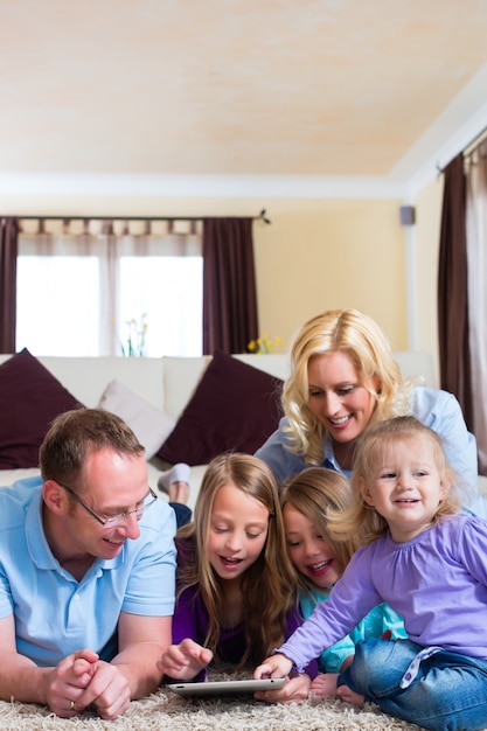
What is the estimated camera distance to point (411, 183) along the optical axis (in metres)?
7.46

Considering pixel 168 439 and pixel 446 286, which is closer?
pixel 168 439

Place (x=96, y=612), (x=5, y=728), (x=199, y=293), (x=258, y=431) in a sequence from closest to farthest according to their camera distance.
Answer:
(x=5, y=728)
(x=96, y=612)
(x=258, y=431)
(x=199, y=293)

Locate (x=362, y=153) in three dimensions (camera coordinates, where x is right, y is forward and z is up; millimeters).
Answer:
(943, 6750, 1678)

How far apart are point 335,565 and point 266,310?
5.61 meters

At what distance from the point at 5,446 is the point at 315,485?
188 centimetres

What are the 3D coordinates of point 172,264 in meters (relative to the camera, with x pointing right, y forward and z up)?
(-0.63, 7.49, 0.89)

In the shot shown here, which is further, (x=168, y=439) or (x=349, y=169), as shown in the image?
(x=349, y=169)

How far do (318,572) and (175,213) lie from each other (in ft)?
19.1

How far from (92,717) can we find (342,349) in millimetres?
1165

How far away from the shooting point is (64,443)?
5.28ft

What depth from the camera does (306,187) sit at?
24.6ft

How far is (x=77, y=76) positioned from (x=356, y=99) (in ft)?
5.91

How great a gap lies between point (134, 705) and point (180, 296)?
598 cm

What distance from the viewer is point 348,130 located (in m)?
6.22

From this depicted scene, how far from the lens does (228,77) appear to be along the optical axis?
5188 mm

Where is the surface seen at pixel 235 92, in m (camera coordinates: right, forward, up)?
(-0.05, 5.46, 1.75)

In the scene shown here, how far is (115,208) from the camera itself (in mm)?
7477

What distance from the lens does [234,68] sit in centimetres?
504

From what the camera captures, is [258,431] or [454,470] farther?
[258,431]

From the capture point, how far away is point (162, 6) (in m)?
4.22

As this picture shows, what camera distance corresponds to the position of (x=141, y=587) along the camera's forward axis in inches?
67.2

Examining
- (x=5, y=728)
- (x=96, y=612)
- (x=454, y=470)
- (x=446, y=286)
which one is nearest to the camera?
(x=5, y=728)
